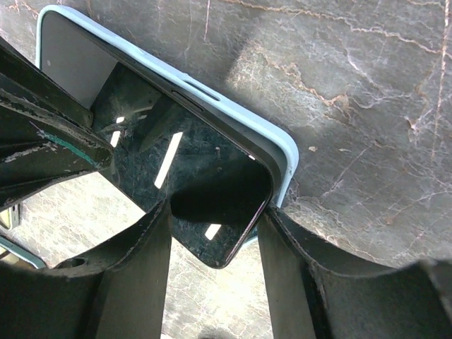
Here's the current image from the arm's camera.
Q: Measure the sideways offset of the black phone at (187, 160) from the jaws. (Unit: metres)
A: 0.013 to the left
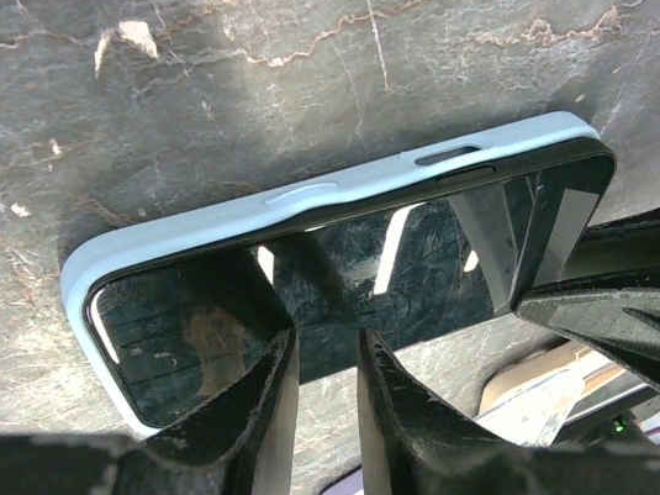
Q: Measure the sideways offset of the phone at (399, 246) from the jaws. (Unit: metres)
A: 0.019 to the right
